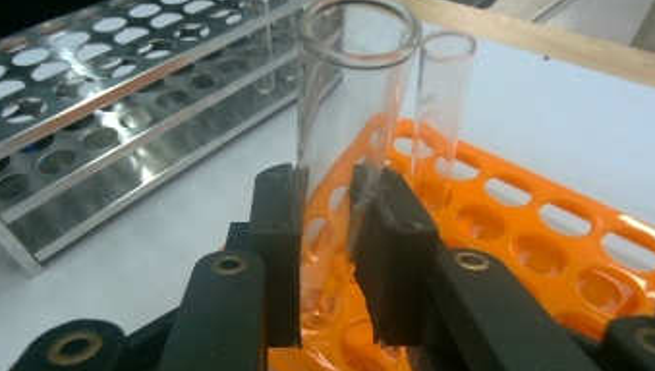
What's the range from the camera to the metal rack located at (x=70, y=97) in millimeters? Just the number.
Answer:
184
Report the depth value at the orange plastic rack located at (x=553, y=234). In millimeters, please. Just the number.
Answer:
157
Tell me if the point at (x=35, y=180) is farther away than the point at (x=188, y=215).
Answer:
No
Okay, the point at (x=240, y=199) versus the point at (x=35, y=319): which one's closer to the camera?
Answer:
point at (x=35, y=319)
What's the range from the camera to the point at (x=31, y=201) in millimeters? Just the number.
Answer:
183
